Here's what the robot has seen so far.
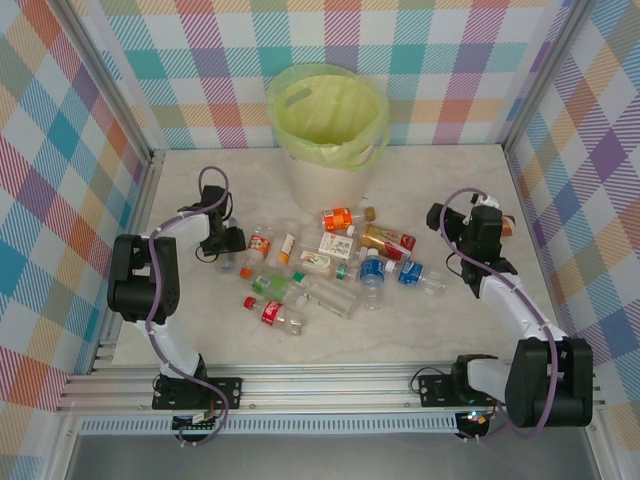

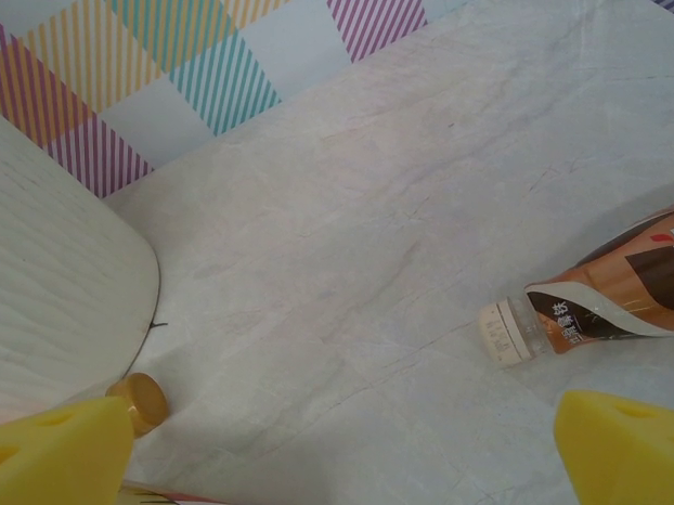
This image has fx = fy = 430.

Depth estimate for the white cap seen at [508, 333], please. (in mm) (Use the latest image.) approx. 214 mm
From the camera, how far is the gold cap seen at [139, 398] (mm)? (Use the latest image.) approx. 276 mm
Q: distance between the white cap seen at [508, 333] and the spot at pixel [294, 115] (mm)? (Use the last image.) approx. 313 mm
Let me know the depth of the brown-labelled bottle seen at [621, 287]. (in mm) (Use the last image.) approx. 191 mm
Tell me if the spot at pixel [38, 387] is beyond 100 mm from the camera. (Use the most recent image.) yes
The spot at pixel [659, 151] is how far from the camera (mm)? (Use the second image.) approx. 263 mm
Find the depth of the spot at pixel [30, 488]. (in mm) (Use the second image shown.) approx. 64 mm
